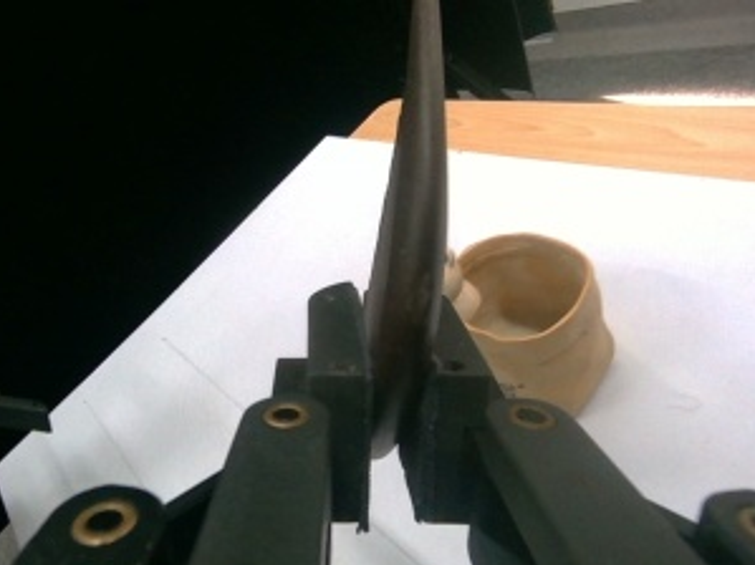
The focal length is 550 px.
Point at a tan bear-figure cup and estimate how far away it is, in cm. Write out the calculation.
Position in the image: (529, 306)
Edges: (495, 238), (588, 397)
Apparent span = sqrt((588 - 495)^2 + (397 - 238)^2) = 184 px
Physical span ≈ 9.6 cm
Distance from the camera = focal length * physical span / apparent span = 550 * 9.6 / 184 = 28.7 cm
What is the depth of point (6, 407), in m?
0.37
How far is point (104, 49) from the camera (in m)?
1.02
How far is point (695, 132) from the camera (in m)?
0.41
